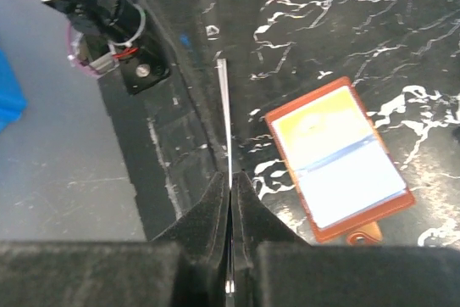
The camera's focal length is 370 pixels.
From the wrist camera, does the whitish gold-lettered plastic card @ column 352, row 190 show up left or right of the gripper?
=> right
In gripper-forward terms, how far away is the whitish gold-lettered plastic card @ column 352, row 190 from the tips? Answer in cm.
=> approximately 10.9 cm
